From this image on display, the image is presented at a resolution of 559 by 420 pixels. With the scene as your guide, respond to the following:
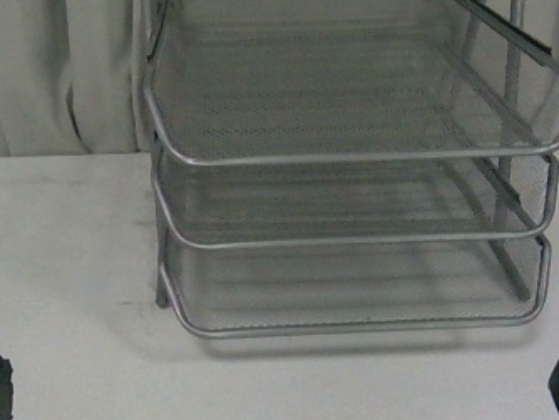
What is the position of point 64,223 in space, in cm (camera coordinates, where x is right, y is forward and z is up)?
(-19.8, 59.5, -1.2)

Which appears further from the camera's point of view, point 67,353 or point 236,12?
point 236,12

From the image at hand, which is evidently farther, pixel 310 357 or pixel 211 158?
pixel 310 357

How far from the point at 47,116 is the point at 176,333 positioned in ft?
1.030

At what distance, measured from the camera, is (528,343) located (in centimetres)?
49.4

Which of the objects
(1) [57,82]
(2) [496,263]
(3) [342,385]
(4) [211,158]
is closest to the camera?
(4) [211,158]

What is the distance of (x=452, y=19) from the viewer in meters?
0.669

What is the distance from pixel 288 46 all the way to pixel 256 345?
0.324m

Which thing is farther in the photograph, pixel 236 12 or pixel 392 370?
pixel 236 12

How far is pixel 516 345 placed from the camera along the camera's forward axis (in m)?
0.492

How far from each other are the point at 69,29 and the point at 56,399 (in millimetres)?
364

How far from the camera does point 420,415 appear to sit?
1.411ft

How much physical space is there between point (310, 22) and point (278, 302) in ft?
0.960

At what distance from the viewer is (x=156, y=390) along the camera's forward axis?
431 mm

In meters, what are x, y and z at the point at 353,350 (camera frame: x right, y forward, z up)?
(0.051, 0.476, -0.099)

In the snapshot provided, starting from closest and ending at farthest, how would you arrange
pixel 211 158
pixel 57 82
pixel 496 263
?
pixel 211 158
pixel 496 263
pixel 57 82

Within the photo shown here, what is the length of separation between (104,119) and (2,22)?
0.449 ft

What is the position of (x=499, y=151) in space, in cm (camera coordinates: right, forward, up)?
(12.7, 40.4, 3.4)

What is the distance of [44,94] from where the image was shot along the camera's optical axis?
65.7 cm

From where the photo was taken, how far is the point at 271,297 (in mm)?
519

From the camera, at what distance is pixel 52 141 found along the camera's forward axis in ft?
2.249

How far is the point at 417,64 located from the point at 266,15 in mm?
162

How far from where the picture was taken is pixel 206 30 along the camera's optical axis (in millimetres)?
650
